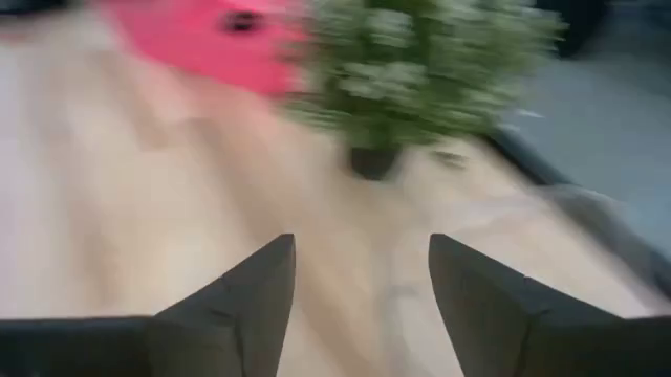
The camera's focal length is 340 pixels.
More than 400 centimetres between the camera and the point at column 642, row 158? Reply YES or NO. NO
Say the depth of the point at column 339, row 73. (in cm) 20.4 centimetres
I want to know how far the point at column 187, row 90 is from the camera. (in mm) 409 millimetres
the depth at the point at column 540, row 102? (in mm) 1828 millimetres
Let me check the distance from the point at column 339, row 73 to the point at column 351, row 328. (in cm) 19.2 centimetres
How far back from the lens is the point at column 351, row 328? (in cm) 27.1 centimetres
